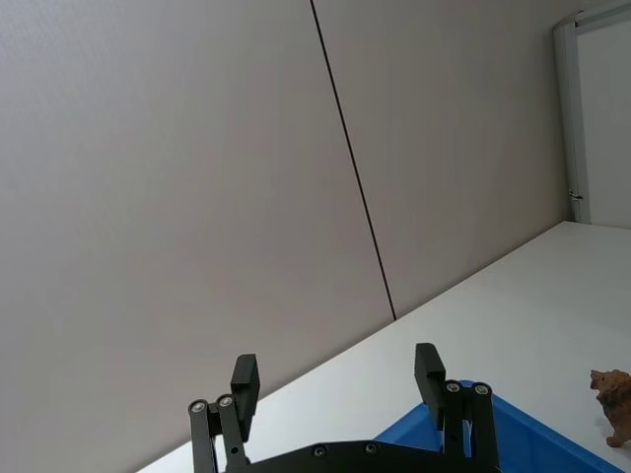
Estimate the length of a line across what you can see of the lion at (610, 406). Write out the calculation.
Actual size: about 6.5 cm
Endpoints: (610, 371), (610, 446)
Size in pixels = 446 - 371 = 75 px
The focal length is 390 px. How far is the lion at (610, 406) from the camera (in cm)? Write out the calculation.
Depth = focal length * actual size / size in pixels = 390 * 6.5 / 75 = 33.8 cm
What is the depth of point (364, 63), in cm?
52.5
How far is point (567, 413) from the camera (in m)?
0.378
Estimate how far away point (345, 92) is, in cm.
52.0
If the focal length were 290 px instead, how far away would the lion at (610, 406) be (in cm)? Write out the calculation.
Depth = focal length * actual size / size in pixels = 290 * 6.5 / 75 = 25.1 cm
